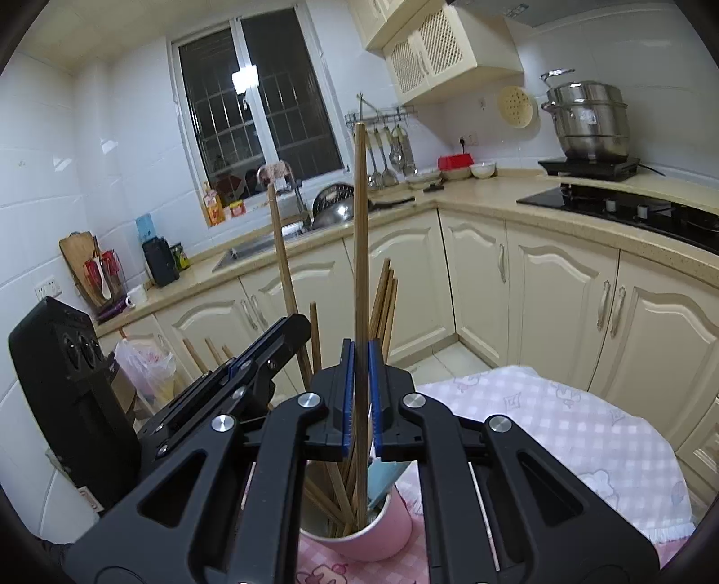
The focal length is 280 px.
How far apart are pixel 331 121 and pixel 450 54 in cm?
82.3

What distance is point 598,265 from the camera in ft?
1.570

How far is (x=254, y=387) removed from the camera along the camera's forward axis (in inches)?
3.95

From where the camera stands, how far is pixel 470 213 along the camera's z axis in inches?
36.63

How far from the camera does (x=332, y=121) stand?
147.8 centimetres

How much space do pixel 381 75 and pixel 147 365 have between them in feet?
6.417

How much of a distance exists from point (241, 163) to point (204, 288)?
0.860 metres

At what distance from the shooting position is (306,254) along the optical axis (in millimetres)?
1032

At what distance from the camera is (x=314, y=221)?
48.16 inches

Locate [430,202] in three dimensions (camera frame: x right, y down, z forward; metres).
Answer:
(0.287, -0.309, 1.113)

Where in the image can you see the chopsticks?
(360, 225)

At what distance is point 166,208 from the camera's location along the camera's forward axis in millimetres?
1247

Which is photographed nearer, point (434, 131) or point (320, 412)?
point (320, 412)

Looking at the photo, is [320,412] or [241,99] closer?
[320,412]

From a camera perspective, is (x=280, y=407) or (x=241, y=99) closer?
(x=280, y=407)

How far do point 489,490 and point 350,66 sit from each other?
1.842 metres

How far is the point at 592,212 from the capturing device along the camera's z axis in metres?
0.518

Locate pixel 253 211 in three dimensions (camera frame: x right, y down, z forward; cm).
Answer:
(-61.6, -36.9, 145.9)
